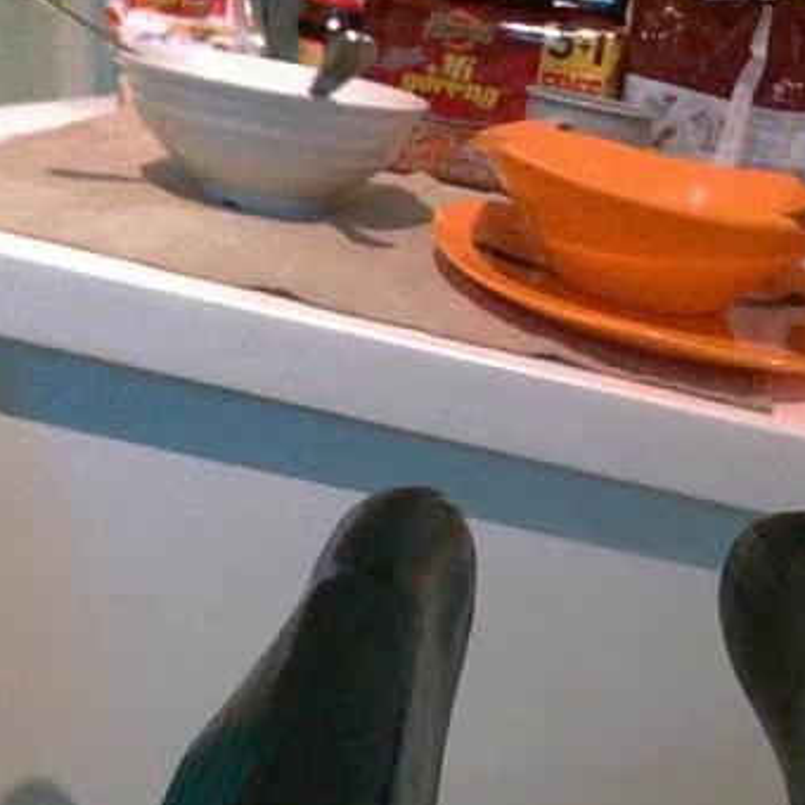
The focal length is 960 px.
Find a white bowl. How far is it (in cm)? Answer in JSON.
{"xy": [237, 119], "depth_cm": 45.1}
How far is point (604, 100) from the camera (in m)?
0.596
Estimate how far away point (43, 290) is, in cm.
35.2
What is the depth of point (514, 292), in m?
0.392
